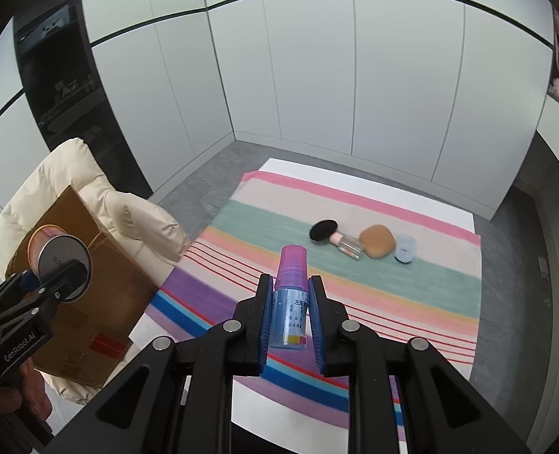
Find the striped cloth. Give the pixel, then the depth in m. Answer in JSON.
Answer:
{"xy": [416, 287], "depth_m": 0.323}

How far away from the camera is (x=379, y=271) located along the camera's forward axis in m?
0.353

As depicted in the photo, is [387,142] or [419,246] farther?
[387,142]

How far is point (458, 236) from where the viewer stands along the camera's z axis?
1.201 ft

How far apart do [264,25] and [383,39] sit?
0.610m

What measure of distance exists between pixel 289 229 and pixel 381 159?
3.029 feet

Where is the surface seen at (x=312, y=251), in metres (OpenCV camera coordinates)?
(0.058, 0.043, 0.397)

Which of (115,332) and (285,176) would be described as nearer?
(115,332)

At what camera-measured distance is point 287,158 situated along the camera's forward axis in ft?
4.556

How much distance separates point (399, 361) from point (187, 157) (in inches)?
59.29

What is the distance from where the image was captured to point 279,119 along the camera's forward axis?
4.228 feet

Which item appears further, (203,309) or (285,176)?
(285,176)

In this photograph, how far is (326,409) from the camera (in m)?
0.229

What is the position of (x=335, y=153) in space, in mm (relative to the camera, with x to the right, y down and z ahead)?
(321, -422, 1250)

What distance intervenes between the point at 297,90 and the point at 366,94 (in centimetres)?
37.6

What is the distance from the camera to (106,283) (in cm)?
27.7

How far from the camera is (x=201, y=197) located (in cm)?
125.1

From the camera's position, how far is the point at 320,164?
4.297 feet
